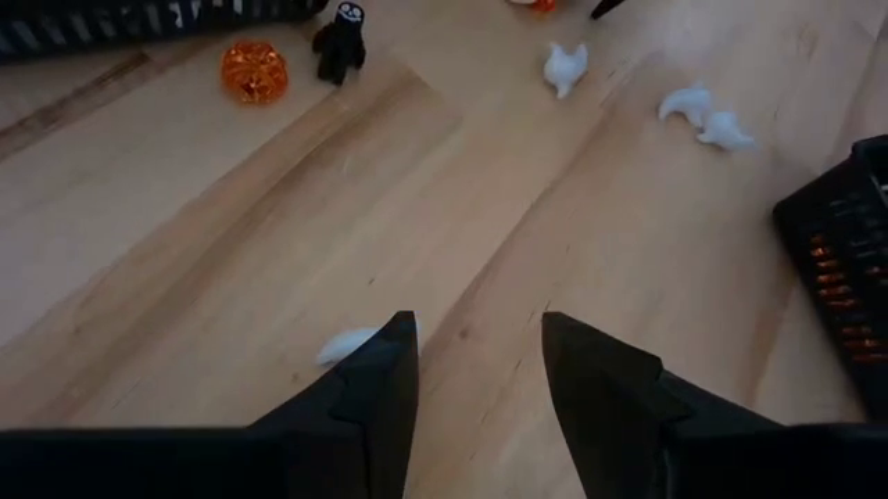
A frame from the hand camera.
Tell me the sideways offset of the small white ghost at [565, 64] relative to the end effector.
4.7cm to the right
How much should the hand move in the plane at right angles to the fingers to point right at the orange ball at [254, 64]?
8.2cm to the left / 6.5cm up
How far ahead of the fingertips is the orange ball at [254, 64], measured along the gripper's pointing direction?
8.2cm
How far to go forward till I'm level with the small white ghost at [565, 64]?
14.2cm
